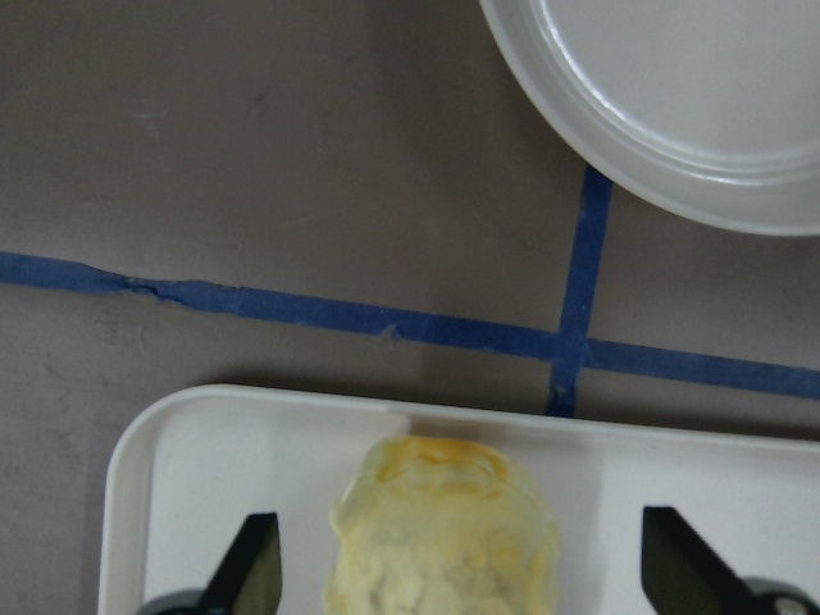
Is the plate at pixel (687,99) beyond where the jaws end up after a 2 centimetres advance along their pointing direction? Answer yes or no.
=> yes
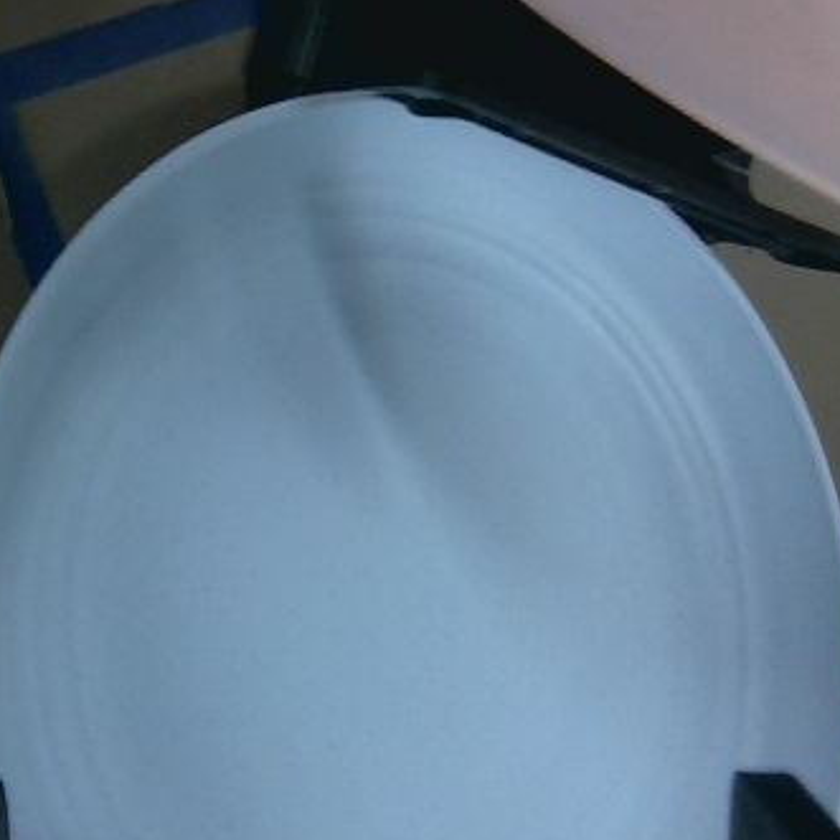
Is the plate at pixel (399,551) beyond where the jaws end up after a 23 centimetres advance along their pointing direction? Answer yes or no.
=> no
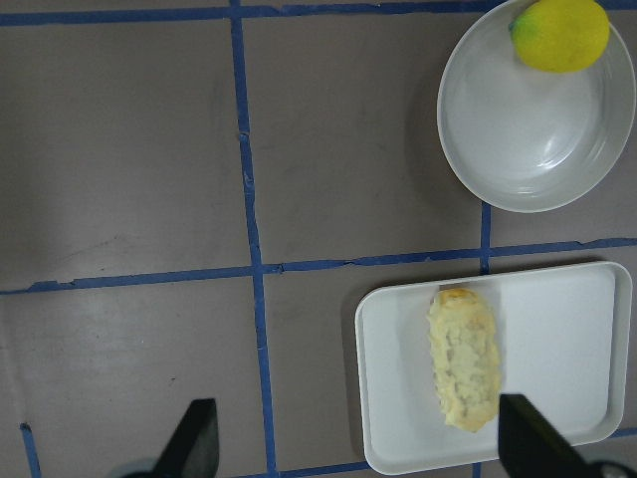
Is the bread at pixel (465,356) beyond where the jaws end up after a 10 centimetres advance along their pointing direction? Answer yes or no.
=> yes
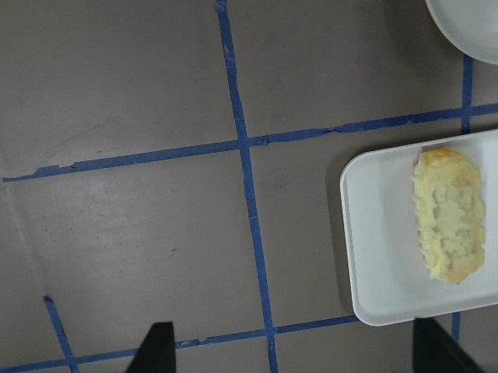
Is the plate at pixel (392,288) beyond where the jaws end up after a 60 centimetres advance along their pointing direction? Answer yes or no.
=> no
